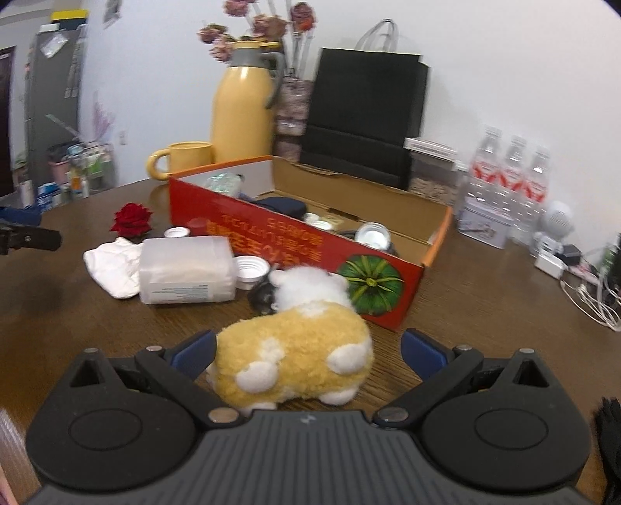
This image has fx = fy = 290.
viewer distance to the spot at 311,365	154mm.
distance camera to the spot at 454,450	41mm.
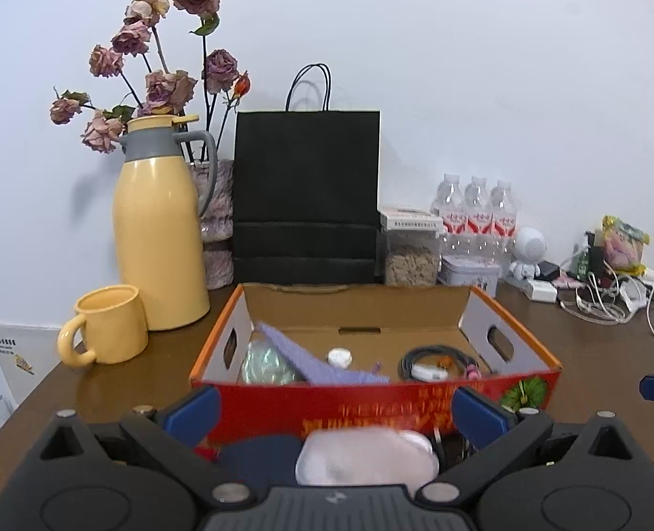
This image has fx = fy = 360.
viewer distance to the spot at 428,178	709mm.
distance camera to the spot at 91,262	738mm.
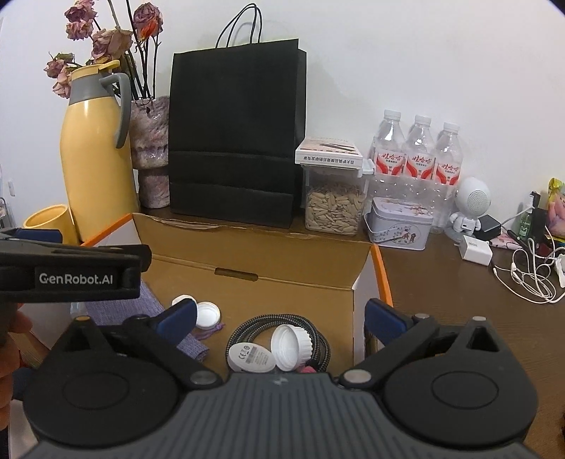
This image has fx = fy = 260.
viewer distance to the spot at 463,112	398mm.
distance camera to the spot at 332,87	450mm.
